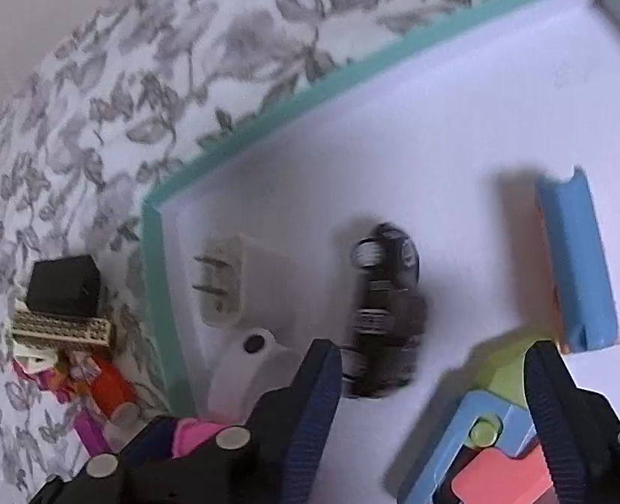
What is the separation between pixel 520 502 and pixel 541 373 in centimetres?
9.1

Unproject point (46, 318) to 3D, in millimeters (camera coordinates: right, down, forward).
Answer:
(-189, 47, 286)

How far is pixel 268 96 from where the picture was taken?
0.274 m

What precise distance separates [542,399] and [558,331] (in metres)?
0.093

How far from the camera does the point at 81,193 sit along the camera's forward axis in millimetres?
359

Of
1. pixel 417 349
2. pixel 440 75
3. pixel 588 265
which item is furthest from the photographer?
pixel 440 75

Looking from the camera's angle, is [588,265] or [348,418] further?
[348,418]

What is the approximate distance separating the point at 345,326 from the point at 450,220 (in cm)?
7.0

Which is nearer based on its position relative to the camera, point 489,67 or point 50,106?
point 489,67

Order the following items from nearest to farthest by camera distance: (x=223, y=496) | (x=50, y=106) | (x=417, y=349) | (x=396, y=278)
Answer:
1. (x=223, y=496)
2. (x=396, y=278)
3. (x=417, y=349)
4. (x=50, y=106)

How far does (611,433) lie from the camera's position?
66 millimetres

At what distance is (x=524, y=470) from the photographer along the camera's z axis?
146mm

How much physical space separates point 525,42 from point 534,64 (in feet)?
0.050

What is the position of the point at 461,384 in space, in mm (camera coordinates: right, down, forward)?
(62, 57, 183)

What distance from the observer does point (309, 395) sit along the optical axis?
0.318ft

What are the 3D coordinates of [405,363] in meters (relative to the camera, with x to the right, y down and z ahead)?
(0.037, 0.044, 0.177)

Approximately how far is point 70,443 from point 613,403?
36.9 cm

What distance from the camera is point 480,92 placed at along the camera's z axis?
20.6 cm

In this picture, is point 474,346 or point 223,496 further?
point 474,346

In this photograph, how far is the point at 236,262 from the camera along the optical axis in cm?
20.1

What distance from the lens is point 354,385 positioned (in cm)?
17.8

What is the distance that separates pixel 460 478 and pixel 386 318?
70 millimetres

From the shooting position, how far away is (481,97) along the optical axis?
0.205 meters
